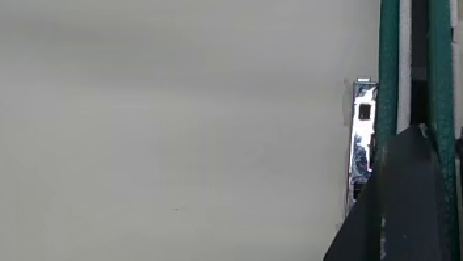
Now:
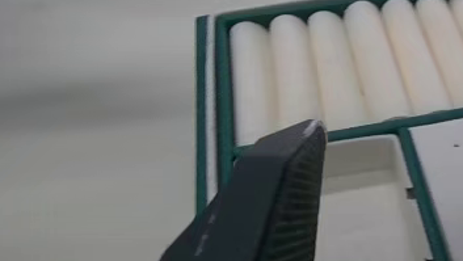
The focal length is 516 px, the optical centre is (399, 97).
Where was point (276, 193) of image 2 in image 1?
on the gripper
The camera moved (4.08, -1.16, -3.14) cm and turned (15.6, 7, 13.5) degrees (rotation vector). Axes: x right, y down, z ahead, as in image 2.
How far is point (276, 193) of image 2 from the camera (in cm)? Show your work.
In image 1: it moves with the camera, so can't triangulate
Estimated depth ≈ 6.9 cm
